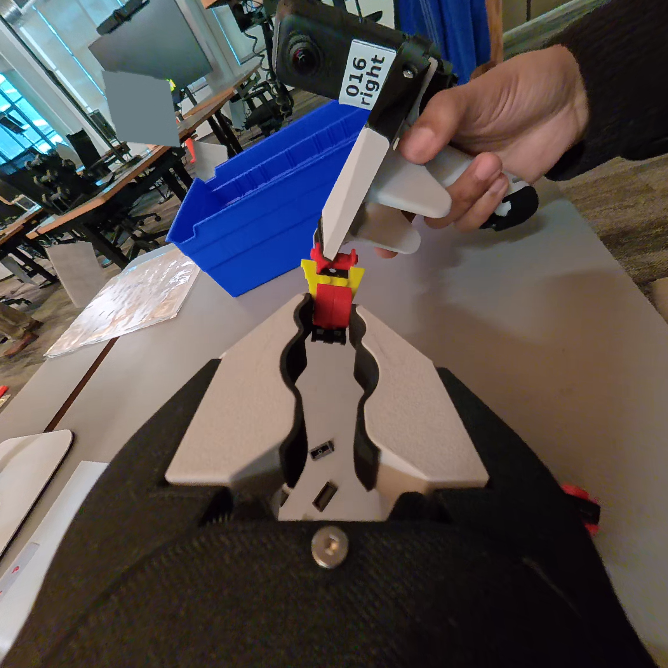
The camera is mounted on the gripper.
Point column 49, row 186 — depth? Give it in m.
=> 1.894
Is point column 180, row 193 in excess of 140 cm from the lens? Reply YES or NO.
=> YES
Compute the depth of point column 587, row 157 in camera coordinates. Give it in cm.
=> 21.4
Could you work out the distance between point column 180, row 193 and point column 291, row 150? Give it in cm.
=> 287.2
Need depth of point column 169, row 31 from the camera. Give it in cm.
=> 438.9
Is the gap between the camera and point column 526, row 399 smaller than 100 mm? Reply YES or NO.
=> NO
